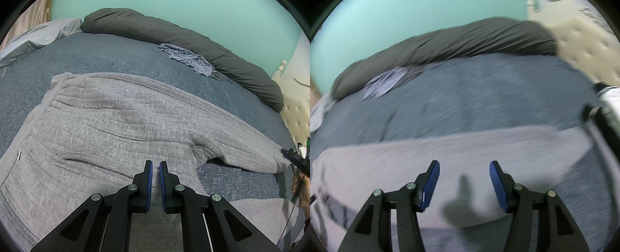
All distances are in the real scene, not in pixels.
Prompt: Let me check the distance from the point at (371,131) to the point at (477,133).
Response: 309 millimetres.

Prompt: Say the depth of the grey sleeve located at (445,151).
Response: 191 millimetres.

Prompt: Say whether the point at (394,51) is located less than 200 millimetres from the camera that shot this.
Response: No.

